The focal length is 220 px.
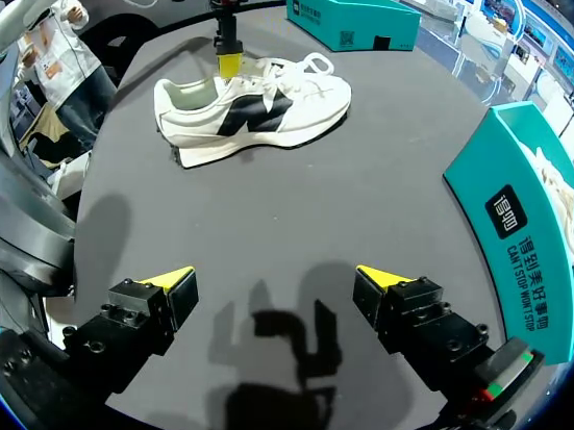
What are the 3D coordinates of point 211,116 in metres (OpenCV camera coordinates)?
(-0.089, -0.116, 0.232)

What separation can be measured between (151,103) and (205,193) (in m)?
0.307

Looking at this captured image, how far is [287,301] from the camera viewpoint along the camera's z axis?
0.730ft

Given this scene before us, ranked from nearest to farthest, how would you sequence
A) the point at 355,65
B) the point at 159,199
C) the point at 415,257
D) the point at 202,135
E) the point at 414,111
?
1. the point at 415,257
2. the point at 202,135
3. the point at 159,199
4. the point at 414,111
5. the point at 355,65

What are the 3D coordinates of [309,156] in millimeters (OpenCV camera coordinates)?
(32, -80, 297)

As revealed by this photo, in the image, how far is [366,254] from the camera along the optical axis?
239 mm

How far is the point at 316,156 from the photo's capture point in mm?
297

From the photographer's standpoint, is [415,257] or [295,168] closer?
[415,257]

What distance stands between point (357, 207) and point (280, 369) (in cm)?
20.7

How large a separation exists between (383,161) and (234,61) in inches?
9.34

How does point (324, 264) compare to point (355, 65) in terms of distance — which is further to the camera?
point (355, 65)

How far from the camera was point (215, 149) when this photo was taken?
0.285 m

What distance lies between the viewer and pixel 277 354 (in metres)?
0.198

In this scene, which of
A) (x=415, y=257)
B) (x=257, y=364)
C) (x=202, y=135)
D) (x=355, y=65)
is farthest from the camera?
(x=355, y=65)

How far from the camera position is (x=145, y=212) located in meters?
0.270

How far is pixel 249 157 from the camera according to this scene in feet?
0.986

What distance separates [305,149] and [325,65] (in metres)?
0.266

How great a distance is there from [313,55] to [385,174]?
188 millimetres

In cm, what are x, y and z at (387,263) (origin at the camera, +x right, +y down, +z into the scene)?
(11.5, 5.8, 23.3)

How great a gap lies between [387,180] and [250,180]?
184 mm

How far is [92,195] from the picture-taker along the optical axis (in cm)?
28.6

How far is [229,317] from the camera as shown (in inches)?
8.50

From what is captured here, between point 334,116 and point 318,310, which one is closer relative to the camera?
point 318,310
